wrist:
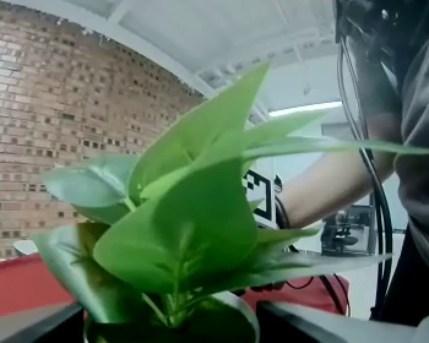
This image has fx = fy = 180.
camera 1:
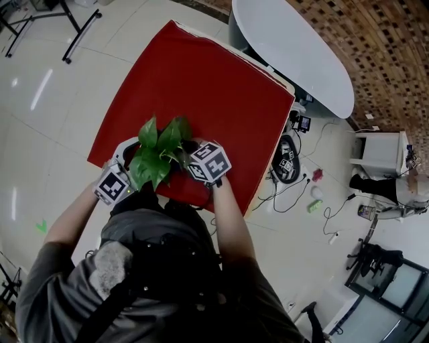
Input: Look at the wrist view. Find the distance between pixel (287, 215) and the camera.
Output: Around 26.1 centimeters.
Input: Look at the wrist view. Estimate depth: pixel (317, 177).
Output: 26.3 centimeters from the camera.
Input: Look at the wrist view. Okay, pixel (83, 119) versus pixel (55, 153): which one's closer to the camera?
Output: It's pixel (55, 153).
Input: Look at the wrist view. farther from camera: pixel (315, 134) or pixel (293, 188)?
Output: Pixel (315, 134).
